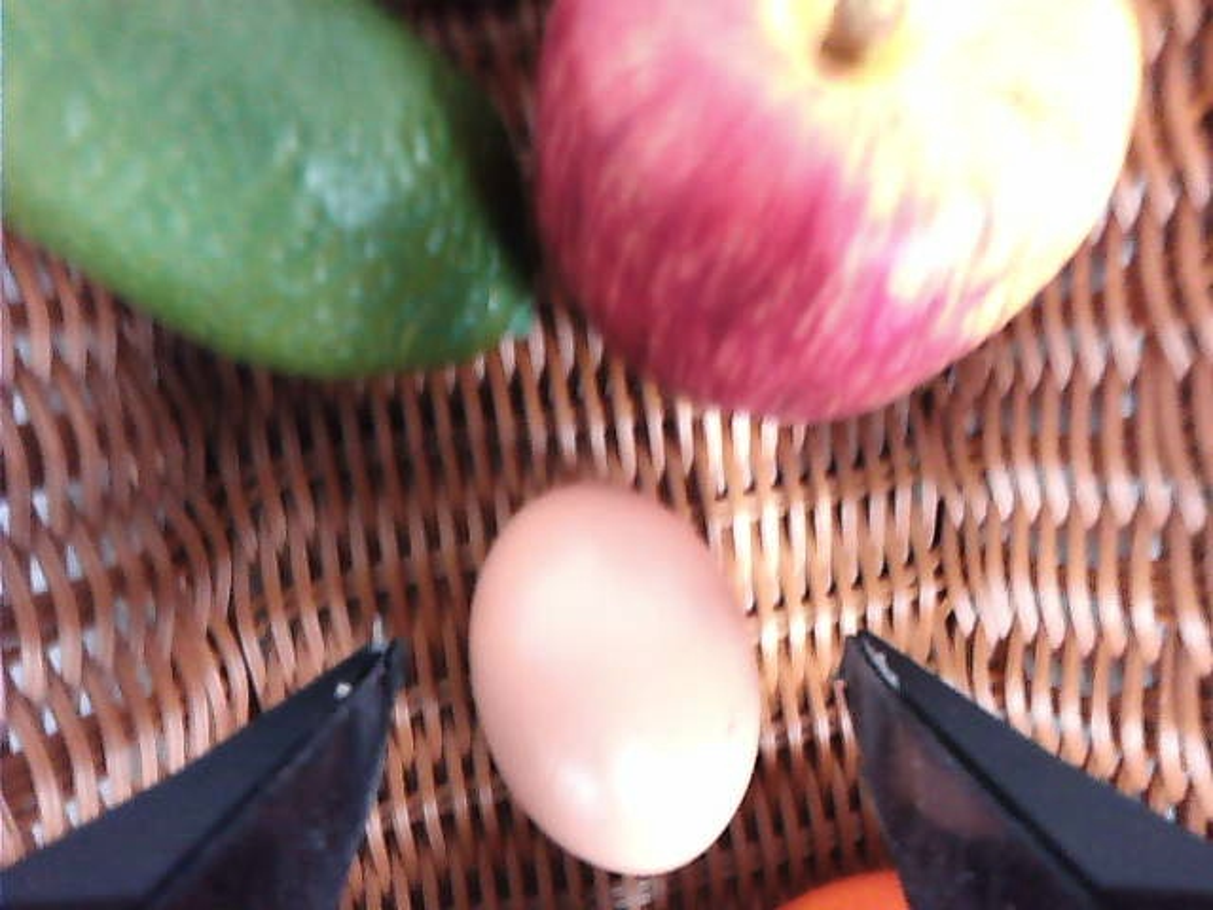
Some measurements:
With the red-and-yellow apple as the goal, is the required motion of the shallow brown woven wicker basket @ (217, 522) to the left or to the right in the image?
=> Right
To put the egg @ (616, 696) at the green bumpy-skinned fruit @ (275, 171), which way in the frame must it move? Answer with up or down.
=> Up
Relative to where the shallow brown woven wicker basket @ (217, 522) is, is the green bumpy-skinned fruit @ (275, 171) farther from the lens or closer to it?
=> Closer
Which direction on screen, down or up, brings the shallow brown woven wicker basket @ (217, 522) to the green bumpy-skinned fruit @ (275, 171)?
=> Up
